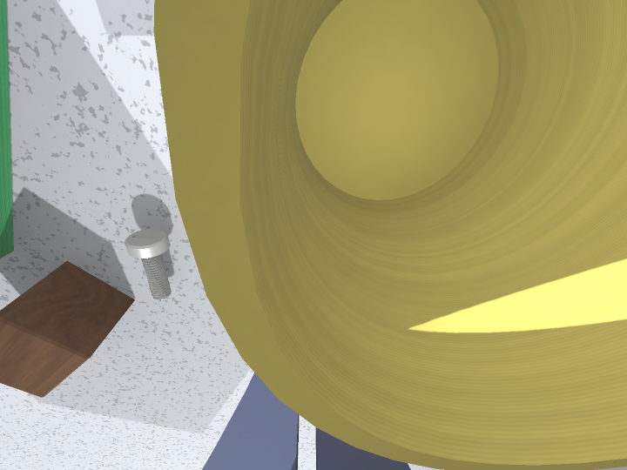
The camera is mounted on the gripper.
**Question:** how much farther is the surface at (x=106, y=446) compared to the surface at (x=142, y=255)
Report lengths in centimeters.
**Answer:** 11.8

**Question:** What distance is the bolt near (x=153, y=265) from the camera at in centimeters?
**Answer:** 10.7

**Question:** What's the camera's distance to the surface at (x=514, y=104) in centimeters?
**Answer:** 7.6

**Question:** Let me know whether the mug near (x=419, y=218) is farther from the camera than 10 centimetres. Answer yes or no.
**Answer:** no

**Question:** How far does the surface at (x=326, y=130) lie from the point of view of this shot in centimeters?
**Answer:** 8.8

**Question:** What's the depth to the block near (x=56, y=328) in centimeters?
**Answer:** 10.0

